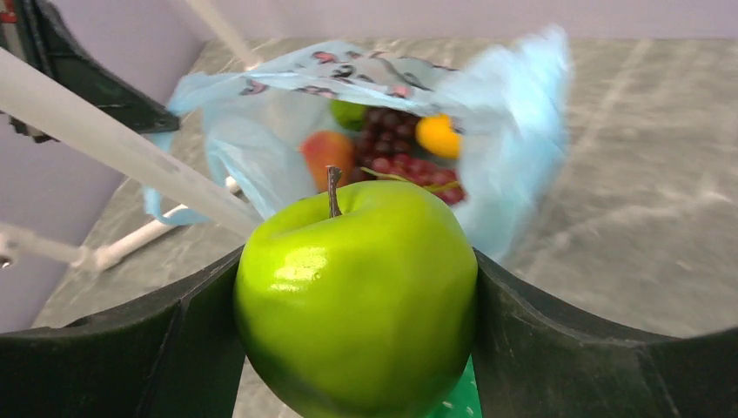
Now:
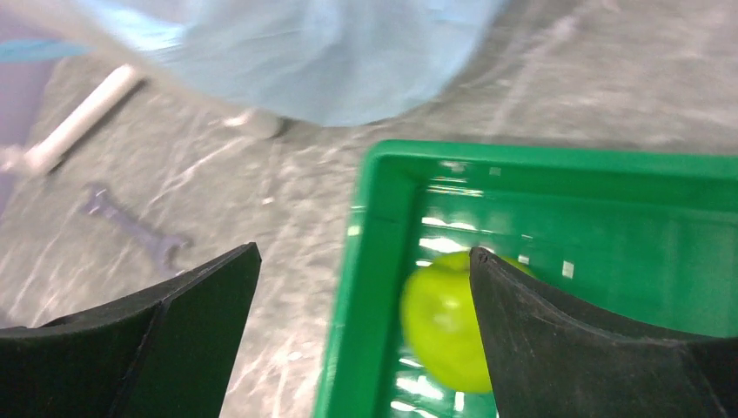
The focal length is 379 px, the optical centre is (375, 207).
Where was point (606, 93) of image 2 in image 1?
[590, 294]
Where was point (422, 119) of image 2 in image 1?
hidden
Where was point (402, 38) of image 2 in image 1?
hidden
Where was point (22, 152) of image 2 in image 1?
[91, 252]
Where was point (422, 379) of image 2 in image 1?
out of view
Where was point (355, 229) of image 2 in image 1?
hidden
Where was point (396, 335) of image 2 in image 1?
out of view
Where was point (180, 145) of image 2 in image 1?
hidden
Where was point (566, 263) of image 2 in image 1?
out of view
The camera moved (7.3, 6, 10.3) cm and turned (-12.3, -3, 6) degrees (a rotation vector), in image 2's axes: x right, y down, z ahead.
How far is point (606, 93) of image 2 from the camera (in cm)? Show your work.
In image 1: (590, 294)
Lens distortion: small
With the camera's turn undone = (590, 294) rotated by (12.3, 3, -6) degrees = (616, 189)
Shift in y = 189 - 93 = 96 px
Pixels from centre = 189 - 207 = -18 px
Depth = (focal length * move down - pixels from centre * move ahead) / shift = (379 * 6 - (-18) * 10.3) / 96 = (2274 - (-185.4)) / 96 = 2459.4 / 96 = 25.6 cm
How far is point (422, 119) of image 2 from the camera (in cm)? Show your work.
In image 1: hidden, so can't triangulate
Depth ~ 30.7 cm
